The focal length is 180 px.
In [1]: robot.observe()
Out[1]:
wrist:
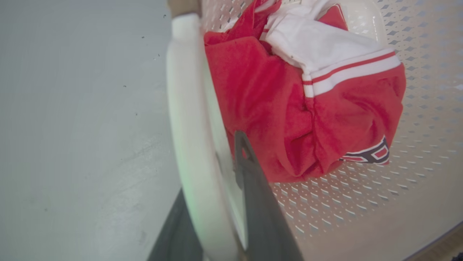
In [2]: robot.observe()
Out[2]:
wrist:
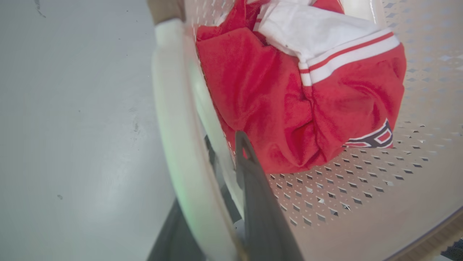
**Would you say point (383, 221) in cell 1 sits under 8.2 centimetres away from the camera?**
No.

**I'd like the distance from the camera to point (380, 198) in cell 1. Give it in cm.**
About 17.1 centimetres.

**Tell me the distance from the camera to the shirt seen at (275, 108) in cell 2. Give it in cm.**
About 16.7 centimetres.

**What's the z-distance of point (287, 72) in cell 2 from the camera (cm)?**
About 16.9 centimetres.

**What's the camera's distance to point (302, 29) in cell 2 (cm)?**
About 17.5 centimetres.

